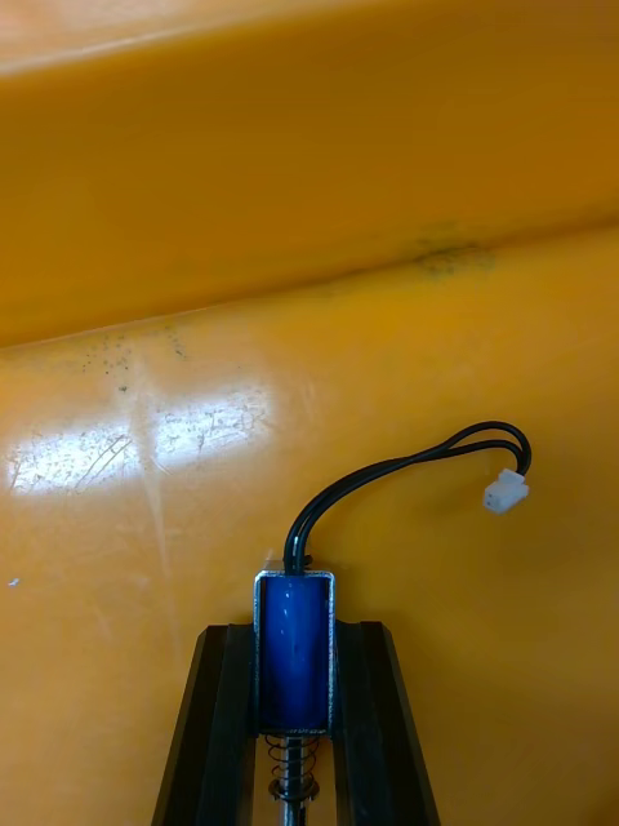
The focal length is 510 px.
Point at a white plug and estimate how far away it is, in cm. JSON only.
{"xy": [508, 488], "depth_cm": 10.8}
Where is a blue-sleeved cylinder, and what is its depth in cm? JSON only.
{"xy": [295, 621], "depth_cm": 9.4}
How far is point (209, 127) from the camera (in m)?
0.068
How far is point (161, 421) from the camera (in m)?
0.116
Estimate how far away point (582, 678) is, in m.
0.101
